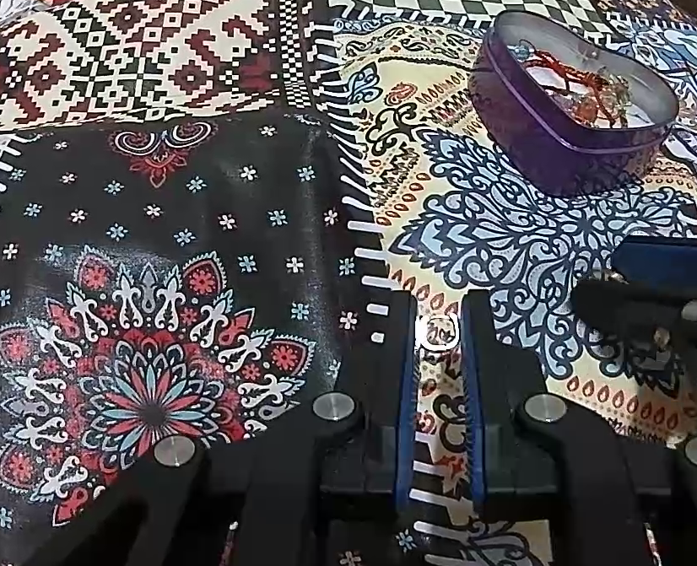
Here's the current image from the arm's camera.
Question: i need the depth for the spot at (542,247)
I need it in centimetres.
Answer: 16.9 centimetres

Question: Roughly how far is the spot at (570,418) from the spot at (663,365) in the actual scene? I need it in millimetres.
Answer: 92 millimetres

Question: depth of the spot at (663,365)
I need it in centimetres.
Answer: 14.3 centimetres

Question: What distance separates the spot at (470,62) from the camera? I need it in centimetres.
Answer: 24.6 centimetres

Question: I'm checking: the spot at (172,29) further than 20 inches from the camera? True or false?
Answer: false

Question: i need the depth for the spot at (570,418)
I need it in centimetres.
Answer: 7.7 centimetres

